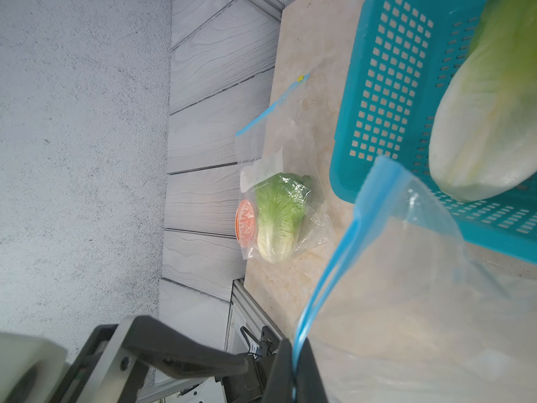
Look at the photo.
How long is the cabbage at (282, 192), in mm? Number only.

158

